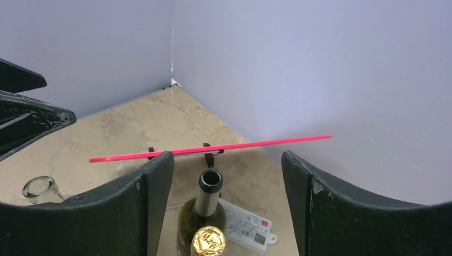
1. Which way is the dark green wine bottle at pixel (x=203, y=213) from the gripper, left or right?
Left.
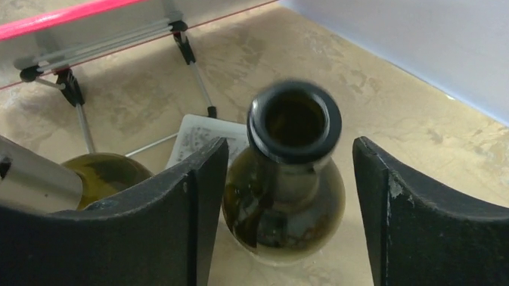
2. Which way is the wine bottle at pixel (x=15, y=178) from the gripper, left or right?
Left.
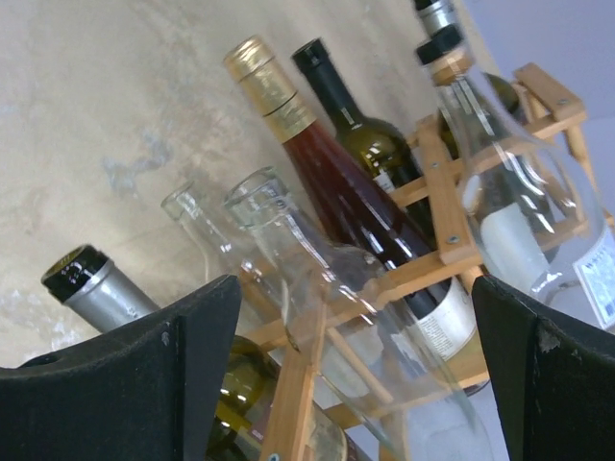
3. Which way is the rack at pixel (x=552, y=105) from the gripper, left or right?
Right.
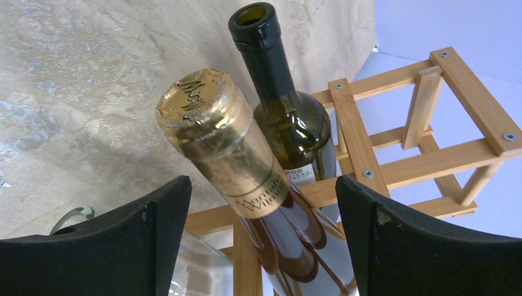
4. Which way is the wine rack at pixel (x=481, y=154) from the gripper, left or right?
Right.
